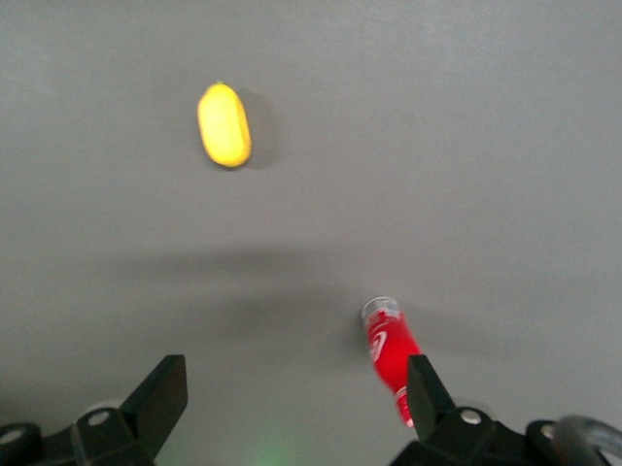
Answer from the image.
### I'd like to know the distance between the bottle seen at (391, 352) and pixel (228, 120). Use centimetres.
28.1

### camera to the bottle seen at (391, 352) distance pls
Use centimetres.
36.3

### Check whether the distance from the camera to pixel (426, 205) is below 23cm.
no

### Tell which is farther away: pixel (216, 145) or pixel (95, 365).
pixel (95, 365)

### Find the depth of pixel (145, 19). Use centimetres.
39.2

